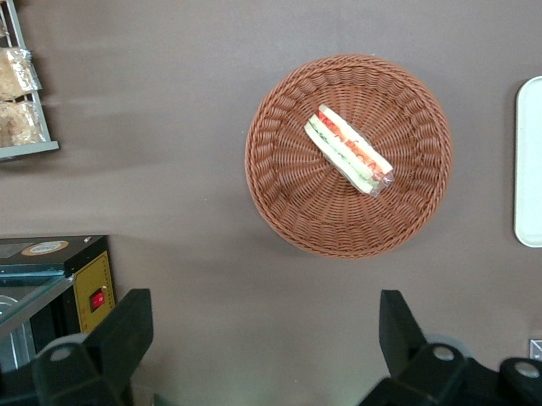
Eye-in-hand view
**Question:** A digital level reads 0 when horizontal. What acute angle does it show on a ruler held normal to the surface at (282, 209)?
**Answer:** 38°

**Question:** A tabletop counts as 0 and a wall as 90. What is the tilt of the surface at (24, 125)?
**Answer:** 17°

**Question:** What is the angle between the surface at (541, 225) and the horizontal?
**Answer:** 1°

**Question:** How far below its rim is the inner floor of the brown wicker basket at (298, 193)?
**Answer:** 5 centimetres

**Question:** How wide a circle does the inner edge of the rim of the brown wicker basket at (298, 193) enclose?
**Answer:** 27 centimetres

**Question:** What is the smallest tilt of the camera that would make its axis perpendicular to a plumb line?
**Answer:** 75°

